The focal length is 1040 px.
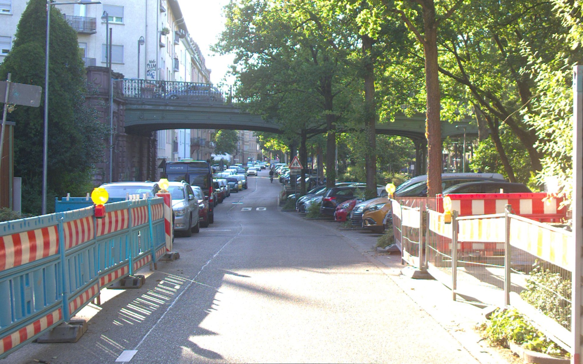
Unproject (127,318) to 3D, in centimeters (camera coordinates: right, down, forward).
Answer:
(-163, 141, 1046)

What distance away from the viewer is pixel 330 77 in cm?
4434

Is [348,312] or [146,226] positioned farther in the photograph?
[146,226]

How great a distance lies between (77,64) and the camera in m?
38.9

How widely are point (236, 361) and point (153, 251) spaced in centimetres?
716

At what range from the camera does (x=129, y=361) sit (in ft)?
26.5

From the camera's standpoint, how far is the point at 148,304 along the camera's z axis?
1165 cm

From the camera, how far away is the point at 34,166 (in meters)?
36.6

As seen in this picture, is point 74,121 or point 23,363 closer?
point 23,363

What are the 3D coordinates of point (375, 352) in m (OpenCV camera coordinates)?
(0.72, 1.45, 8.72)

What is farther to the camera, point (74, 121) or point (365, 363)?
point (74, 121)

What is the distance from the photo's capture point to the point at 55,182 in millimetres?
33661

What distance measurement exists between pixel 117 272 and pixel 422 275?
477cm

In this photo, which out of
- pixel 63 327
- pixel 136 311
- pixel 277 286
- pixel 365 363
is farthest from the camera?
pixel 277 286

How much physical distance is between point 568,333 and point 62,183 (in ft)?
108

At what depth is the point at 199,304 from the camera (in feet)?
38.2

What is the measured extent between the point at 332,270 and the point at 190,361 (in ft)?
27.8

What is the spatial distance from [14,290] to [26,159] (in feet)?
98.0

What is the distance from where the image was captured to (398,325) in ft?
34.0

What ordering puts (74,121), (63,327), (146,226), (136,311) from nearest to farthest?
(63,327)
(136,311)
(146,226)
(74,121)

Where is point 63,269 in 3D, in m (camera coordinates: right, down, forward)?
(-2.00, 0.80, 9.22)

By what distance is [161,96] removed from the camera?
242ft

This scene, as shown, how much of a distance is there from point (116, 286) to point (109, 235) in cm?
77
